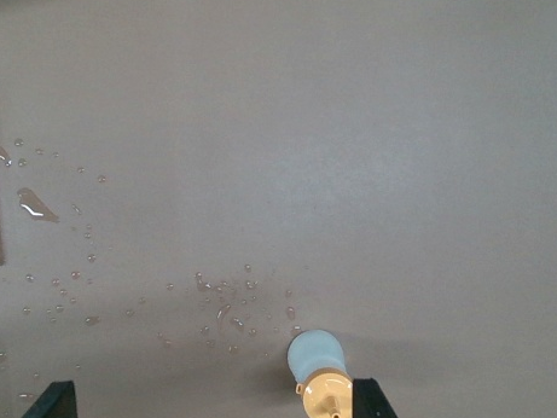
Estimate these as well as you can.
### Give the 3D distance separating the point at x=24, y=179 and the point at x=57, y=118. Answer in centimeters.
9.3 cm

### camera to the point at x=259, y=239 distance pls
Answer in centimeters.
61.2 cm

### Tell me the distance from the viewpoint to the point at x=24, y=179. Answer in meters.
0.607 m

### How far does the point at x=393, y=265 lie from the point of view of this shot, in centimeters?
61.4 cm

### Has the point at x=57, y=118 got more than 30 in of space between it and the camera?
no

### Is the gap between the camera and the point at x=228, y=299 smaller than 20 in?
no

